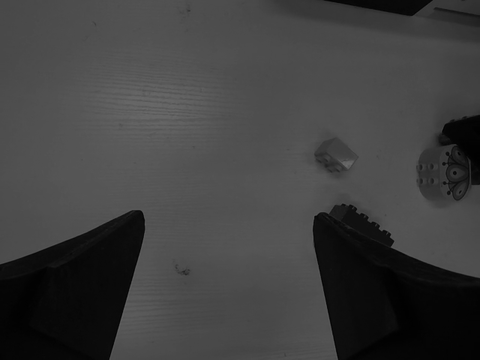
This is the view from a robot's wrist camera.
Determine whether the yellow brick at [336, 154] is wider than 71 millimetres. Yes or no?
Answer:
No.
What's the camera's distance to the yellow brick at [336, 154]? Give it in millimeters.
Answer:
294
